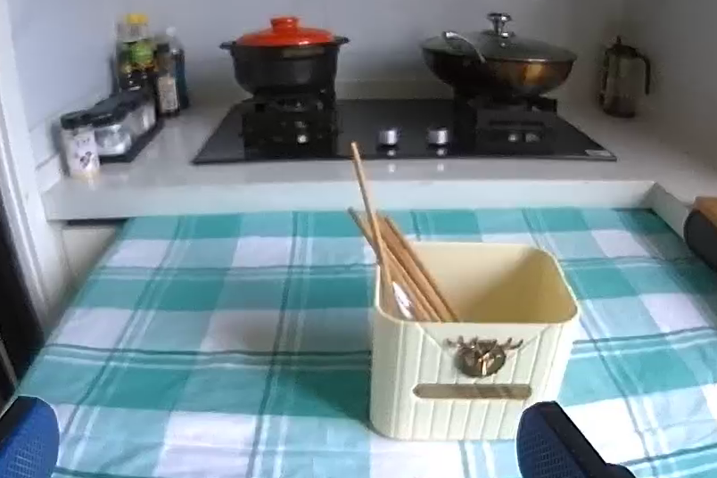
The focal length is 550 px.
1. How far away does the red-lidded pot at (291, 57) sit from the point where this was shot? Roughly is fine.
38 inches
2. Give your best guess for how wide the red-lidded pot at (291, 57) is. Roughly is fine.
8 inches
